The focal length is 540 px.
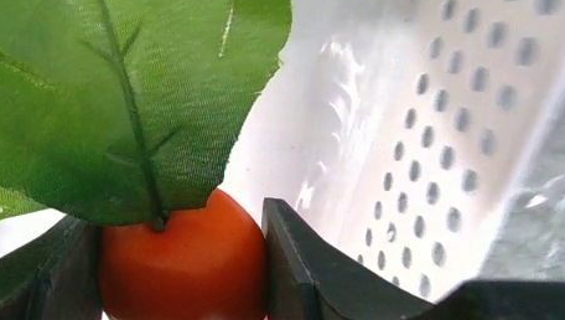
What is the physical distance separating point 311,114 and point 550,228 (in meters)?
0.148

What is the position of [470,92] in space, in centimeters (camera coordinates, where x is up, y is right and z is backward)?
(2.3, 6.2, -18.8)

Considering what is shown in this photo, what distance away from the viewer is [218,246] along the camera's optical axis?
0.386 feet

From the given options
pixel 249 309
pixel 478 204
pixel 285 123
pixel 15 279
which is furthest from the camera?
pixel 285 123

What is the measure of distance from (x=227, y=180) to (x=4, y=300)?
0.178 metres

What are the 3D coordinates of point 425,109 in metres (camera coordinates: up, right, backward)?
(0.019, 0.054, -0.214)

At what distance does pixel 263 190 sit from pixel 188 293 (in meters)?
0.140

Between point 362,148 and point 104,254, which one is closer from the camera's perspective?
point 104,254

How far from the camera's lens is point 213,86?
0.332 ft

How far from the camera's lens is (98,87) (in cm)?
9.1

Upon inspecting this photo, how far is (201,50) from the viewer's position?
0.097 m

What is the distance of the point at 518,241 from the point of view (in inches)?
11.73

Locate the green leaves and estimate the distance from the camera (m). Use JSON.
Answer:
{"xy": [50, 67], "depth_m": 0.086}

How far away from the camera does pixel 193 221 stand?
0.386ft

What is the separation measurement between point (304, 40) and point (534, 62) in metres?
0.089

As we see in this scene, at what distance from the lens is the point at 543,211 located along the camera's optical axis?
0.949 feet

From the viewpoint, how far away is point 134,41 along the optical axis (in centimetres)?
9.1

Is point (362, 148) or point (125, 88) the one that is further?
point (362, 148)
